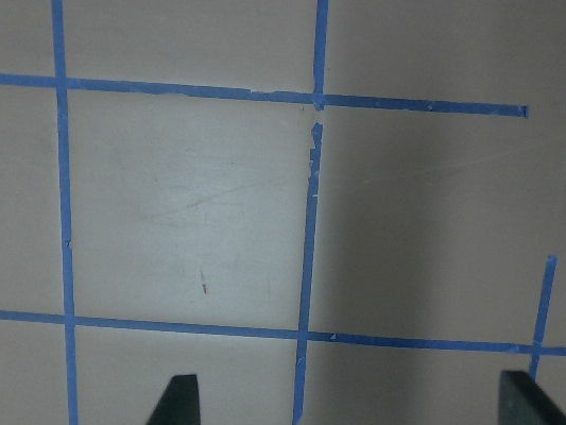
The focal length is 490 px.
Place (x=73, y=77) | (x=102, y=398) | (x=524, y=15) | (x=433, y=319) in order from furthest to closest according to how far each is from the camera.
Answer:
(x=102, y=398)
(x=433, y=319)
(x=73, y=77)
(x=524, y=15)

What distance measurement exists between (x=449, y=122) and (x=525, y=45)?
9.3 cm

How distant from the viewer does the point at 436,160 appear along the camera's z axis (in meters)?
0.458

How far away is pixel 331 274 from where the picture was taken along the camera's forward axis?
490mm

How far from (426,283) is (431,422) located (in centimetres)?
15.8

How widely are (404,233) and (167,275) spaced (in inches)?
9.42

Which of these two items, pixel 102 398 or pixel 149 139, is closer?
pixel 149 139

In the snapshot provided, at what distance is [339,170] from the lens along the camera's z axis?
1.529 ft

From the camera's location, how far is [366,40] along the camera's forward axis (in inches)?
17.23

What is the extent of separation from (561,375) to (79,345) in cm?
50.3

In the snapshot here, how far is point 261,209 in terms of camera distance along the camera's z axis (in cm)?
48.0

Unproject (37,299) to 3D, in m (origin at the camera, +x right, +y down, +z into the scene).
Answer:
(-0.250, 0.088, 0.516)

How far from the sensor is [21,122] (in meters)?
0.475

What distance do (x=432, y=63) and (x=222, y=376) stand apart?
14.80 inches

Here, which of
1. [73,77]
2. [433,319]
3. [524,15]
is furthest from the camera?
[433,319]

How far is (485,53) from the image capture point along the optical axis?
0.433 metres

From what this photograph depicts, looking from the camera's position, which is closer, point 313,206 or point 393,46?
point 393,46

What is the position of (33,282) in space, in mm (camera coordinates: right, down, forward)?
(-252, 70, 512)

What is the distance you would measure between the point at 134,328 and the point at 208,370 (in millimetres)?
88

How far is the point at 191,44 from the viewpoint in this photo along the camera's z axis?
0.448 meters

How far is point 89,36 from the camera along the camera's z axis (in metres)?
0.453

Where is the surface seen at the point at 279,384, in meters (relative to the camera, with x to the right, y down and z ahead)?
(-0.003, 0.180, 0.521)

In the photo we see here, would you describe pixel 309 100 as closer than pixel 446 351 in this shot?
Yes
